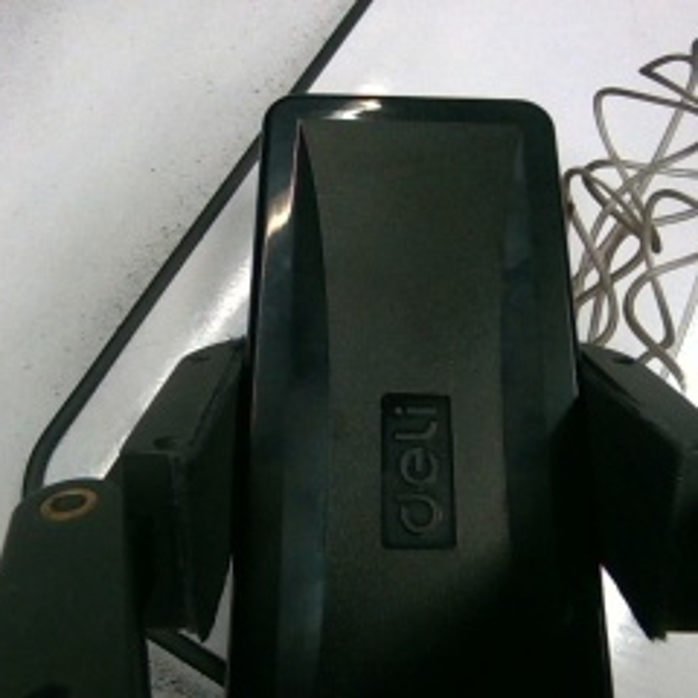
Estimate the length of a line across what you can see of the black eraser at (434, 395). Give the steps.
True size ≈ 4.2 cm
Edges: (251, 395), (574, 395)
Apparent size = 574 - 251 = 323 px
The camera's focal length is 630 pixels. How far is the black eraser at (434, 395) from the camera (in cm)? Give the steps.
Depth = focal length × true size / apparent size = 630 × 4.2 / 323 = 8.2 cm
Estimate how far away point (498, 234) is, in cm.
8.7
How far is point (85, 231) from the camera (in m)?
0.136
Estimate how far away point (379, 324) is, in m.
0.083
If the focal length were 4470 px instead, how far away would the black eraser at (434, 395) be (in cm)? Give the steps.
Depth = focal length × true size / apparent size = 4470 × 4.2 / 323 = 58.1 cm
